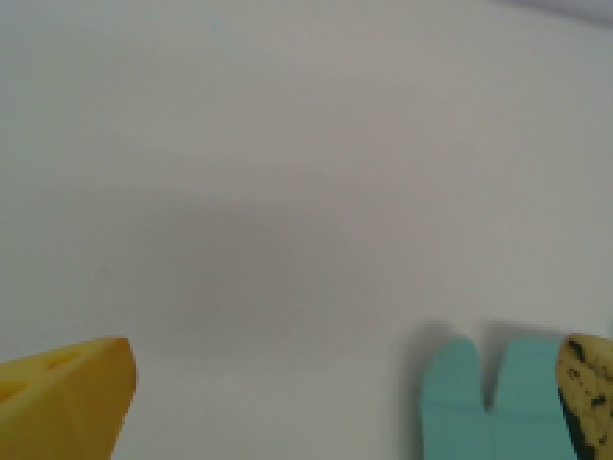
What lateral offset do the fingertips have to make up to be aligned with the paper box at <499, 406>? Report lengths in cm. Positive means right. 8.1
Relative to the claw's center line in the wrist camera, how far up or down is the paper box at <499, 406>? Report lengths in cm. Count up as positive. -12.3
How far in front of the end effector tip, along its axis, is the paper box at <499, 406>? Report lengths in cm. 8.4
